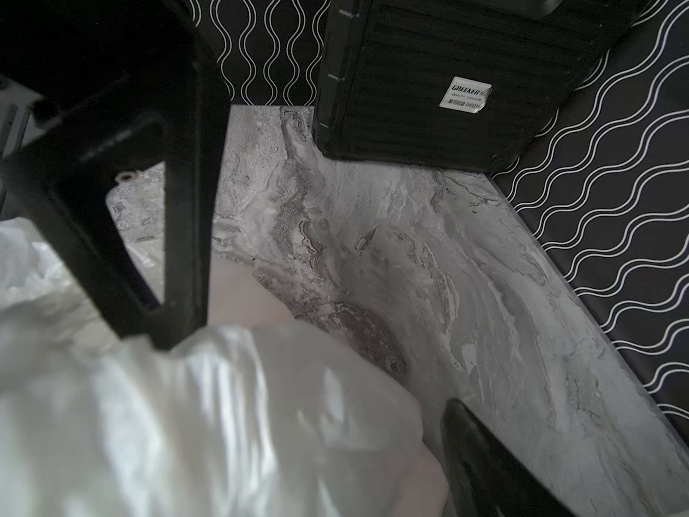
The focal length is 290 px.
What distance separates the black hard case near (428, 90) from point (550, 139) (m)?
Close to 0.247 meters.
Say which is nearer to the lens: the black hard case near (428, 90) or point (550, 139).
The black hard case near (428, 90) is closer to the camera.
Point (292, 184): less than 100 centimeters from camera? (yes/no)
Yes
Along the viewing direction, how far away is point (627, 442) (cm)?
About 35.4 centimeters.
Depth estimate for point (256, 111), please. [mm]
About 489 millimeters.
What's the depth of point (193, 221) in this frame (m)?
Looks like 0.084 meters.
